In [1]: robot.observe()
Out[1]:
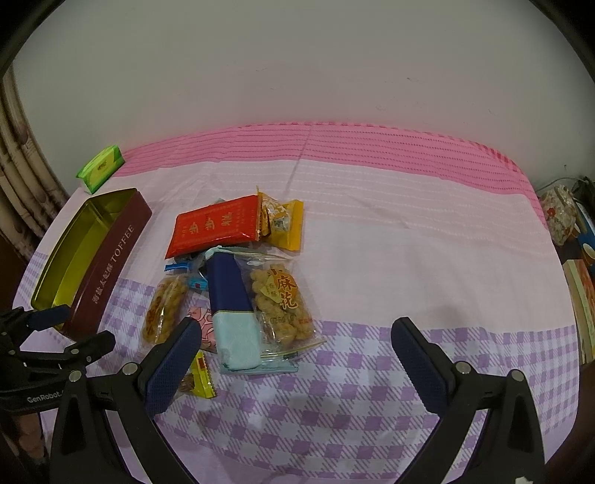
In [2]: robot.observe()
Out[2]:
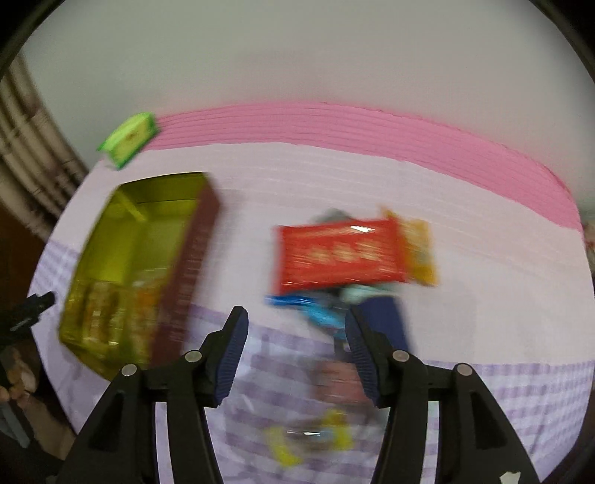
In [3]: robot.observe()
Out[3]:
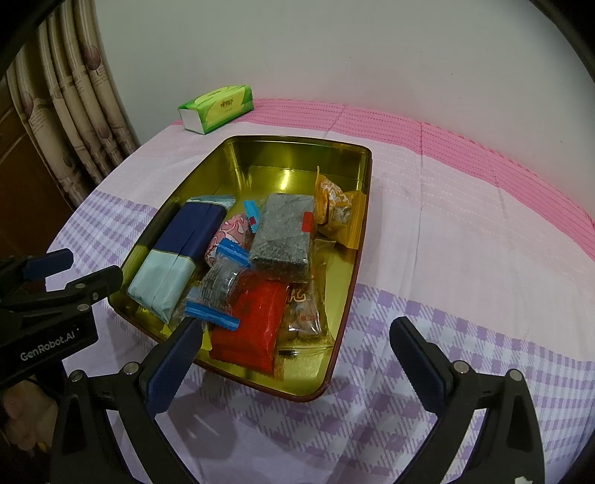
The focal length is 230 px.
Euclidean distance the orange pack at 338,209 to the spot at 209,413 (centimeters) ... 19.4
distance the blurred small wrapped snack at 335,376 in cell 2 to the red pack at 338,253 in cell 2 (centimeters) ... 9.3
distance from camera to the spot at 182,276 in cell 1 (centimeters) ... 21.3
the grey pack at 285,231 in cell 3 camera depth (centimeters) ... 14.4
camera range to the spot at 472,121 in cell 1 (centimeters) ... 30.9
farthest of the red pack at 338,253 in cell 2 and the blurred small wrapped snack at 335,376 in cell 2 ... red pack
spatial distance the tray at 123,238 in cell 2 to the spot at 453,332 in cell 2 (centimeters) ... 41.1
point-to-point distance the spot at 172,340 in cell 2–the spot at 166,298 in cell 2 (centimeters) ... 3.8
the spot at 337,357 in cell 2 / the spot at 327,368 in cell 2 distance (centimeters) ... 2.2
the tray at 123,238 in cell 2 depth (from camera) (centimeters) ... 25.9
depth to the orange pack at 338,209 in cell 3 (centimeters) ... 19.2
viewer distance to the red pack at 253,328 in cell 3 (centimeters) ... 13.8
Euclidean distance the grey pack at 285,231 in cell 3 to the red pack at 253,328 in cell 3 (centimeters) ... 6.4
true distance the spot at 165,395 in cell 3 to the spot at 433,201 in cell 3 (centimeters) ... 29.5
